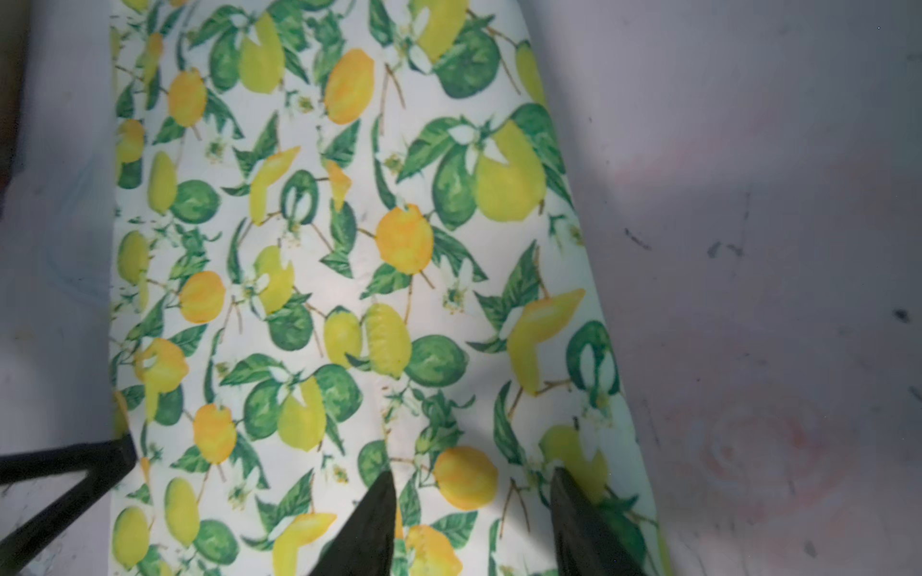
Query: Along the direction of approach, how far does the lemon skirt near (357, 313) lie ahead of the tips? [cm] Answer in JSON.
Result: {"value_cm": 5}
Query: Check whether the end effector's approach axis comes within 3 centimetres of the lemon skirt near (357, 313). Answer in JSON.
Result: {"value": false}
